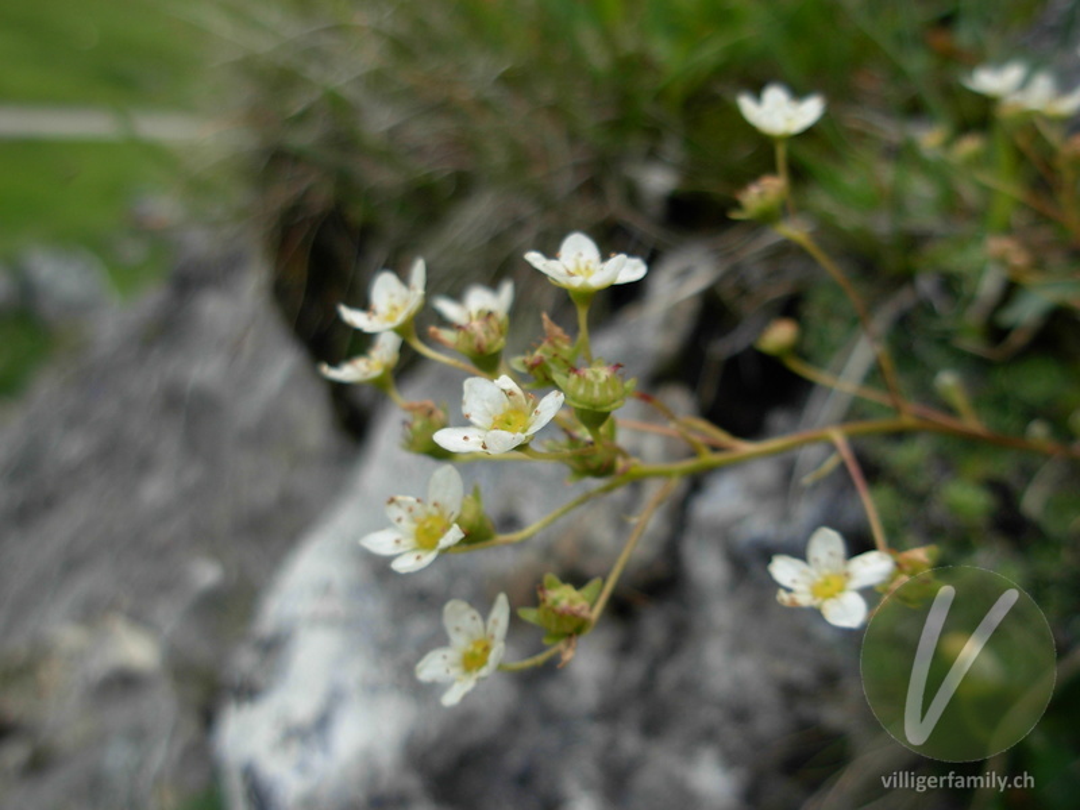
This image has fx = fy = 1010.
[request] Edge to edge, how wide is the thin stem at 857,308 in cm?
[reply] 0.1 centimetres
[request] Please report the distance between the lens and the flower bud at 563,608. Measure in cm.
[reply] 8.2 centimetres
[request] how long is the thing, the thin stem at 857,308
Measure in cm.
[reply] 2.3 centimetres
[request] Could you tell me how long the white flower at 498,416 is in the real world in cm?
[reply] 1.1 centimetres
